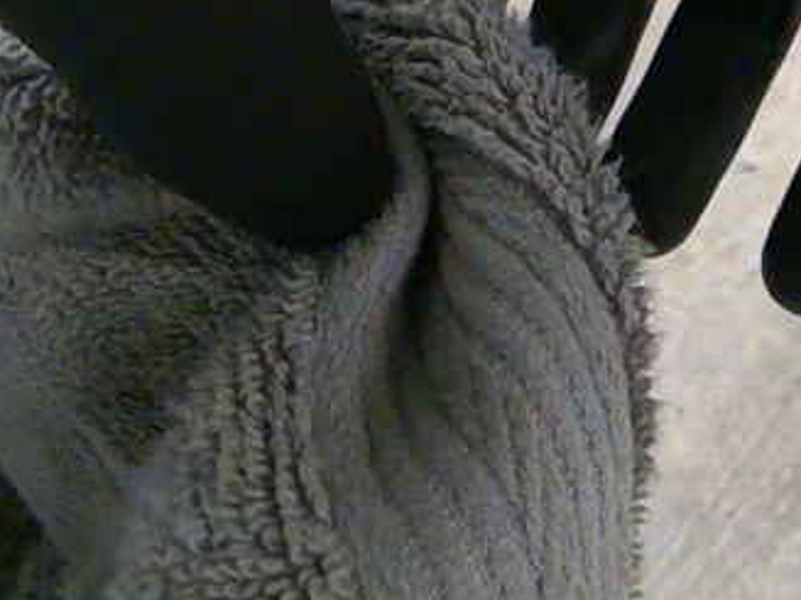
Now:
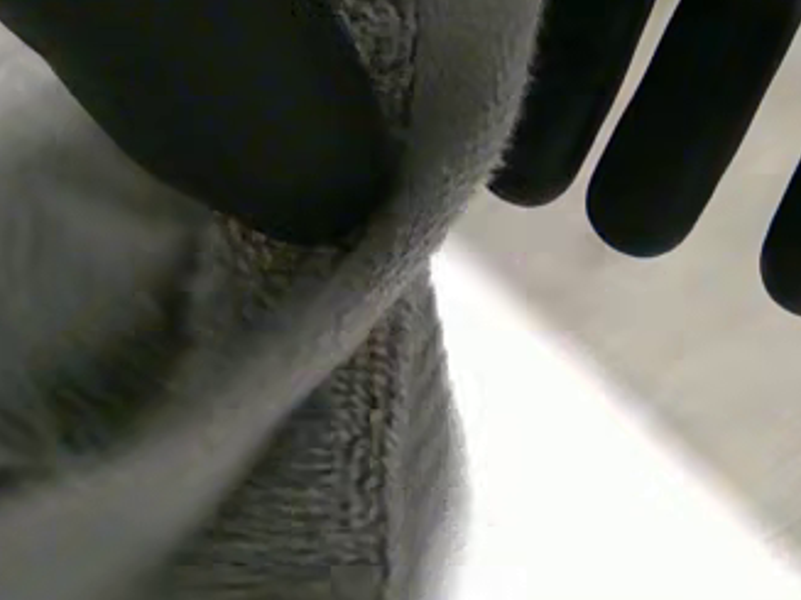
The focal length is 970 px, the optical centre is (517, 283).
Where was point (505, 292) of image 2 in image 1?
out of view
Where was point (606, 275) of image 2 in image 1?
out of view
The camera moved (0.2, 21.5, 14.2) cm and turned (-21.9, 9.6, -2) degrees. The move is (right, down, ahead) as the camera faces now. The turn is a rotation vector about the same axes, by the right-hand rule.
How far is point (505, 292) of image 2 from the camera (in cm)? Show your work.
Match in image 1: out of view, so can't triangulate
Estimated depth ≈ 59.6 cm
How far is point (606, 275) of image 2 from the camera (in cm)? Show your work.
Match in image 1: out of view, so can't triangulate
Estimated depth ≈ 57.6 cm
